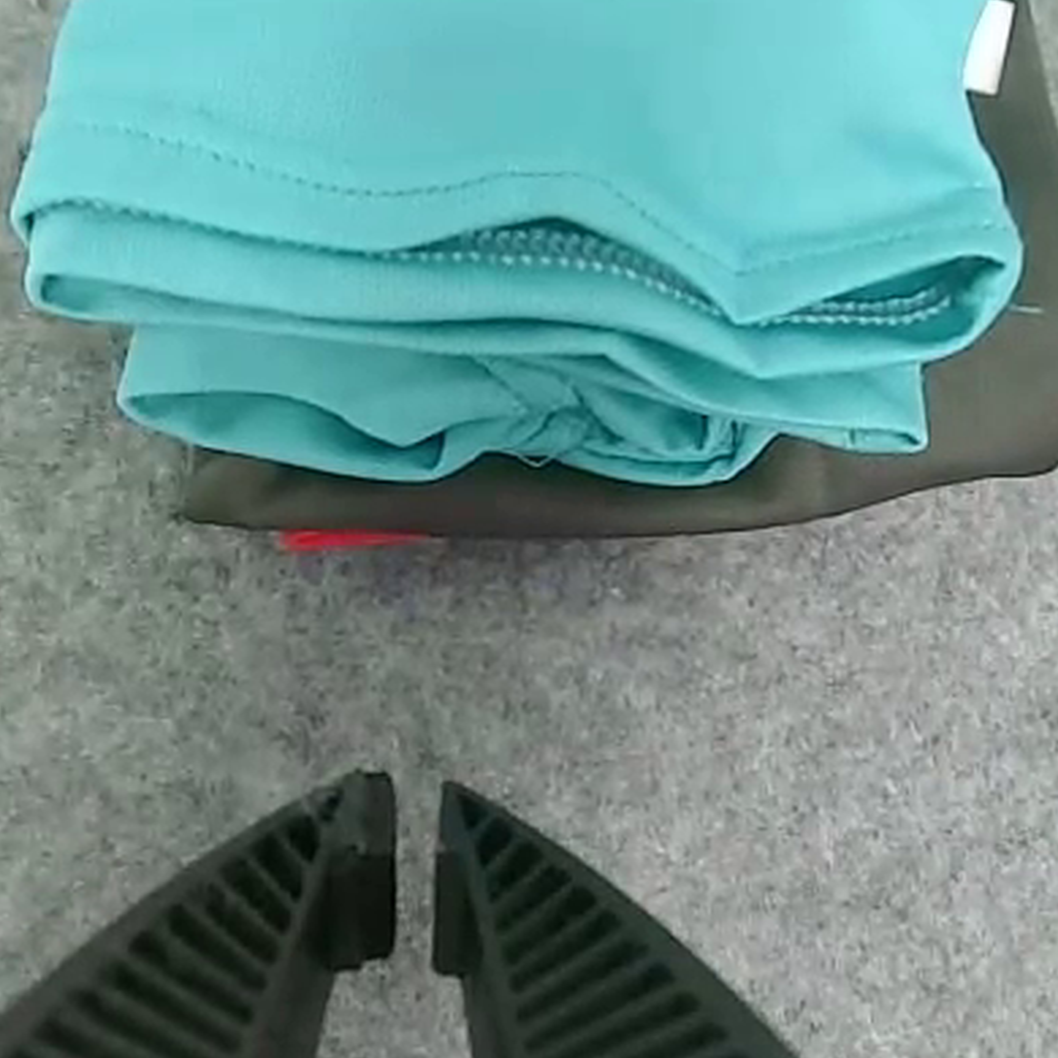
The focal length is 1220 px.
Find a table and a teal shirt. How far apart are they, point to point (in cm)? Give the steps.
Table: at (725, 695), depth ≈ 24.4 cm
Teal shirt: at (508, 120), depth ≈ 18.0 cm
Difference across the image ≈ 10.0 cm
Depth difference = 24.4 - 18.0 = 6.4 cm
Total distance = √(difference across the image² + depth difference²) = √(10.0² + 6.4²) = 11.9 cm
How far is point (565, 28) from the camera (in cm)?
18.3
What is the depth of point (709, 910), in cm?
23.9
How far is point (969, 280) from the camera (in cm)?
17.4
